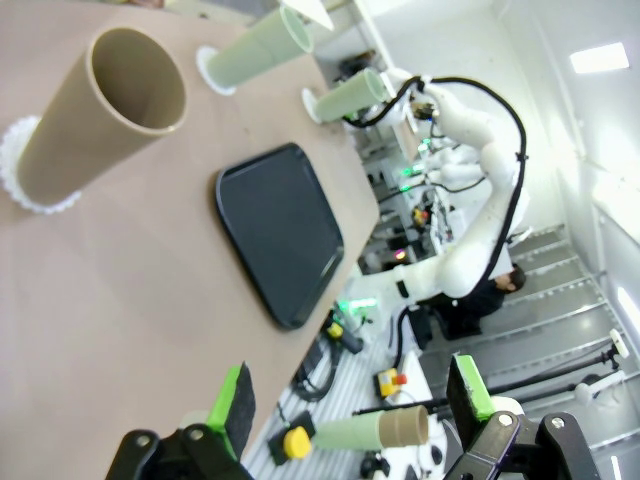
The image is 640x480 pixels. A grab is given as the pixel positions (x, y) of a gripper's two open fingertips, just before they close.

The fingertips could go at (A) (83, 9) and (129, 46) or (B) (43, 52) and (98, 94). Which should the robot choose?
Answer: B

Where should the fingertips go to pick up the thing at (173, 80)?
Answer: [[52, 77], [145, 165]]

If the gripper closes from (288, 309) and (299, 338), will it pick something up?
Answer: Yes

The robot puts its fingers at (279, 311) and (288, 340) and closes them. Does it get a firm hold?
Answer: Yes

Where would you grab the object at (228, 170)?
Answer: [[224, 251], [240, 234]]

